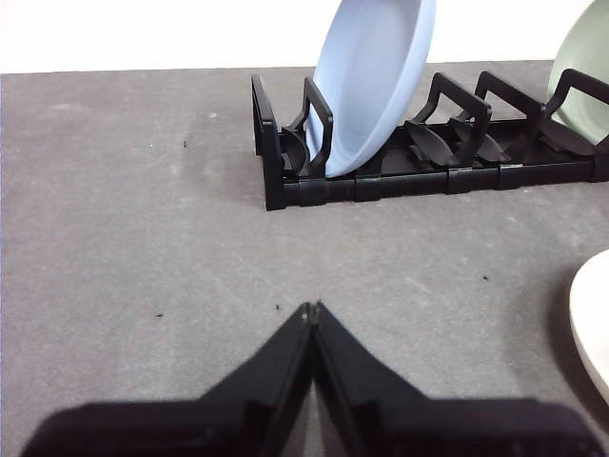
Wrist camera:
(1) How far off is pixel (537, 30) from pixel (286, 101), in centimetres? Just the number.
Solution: 47.9
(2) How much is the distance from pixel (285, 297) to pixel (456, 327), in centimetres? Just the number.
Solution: 10.8
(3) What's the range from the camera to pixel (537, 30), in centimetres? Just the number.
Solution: 73.7
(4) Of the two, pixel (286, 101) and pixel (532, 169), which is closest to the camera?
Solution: pixel (532, 169)
